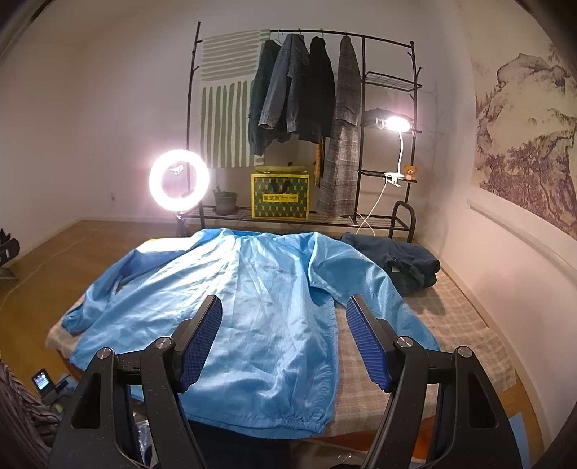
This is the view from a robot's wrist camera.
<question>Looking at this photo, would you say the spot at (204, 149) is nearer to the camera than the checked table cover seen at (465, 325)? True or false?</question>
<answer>false</answer>
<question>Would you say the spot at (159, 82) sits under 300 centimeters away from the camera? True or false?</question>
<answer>true</answer>
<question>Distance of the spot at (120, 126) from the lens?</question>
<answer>147.2 centimeters, roughly.</answer>
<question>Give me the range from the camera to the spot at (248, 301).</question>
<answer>Looks like 50.3 centimeters.</answer>
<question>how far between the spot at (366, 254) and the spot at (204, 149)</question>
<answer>My estimate is 110.7 centimeters.</answer>
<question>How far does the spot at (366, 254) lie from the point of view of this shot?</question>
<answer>Its depth is about 61.4 centimeters.</answer>
